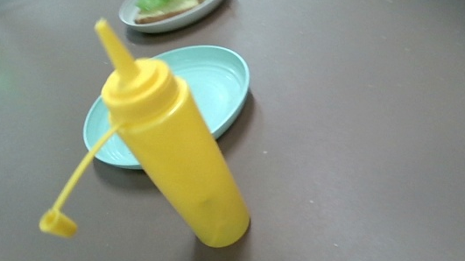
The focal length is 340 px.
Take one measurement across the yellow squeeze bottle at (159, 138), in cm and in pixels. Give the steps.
True size ≈ 4.6 cm
Opposite edges: (138, 161), (195, 102)
Size in the image = sqrt((195 - 138)^2 + (161 - 102)^2) = 82 px
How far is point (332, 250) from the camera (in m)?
0.247
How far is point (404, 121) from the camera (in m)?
0.309
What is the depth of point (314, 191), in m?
0.284
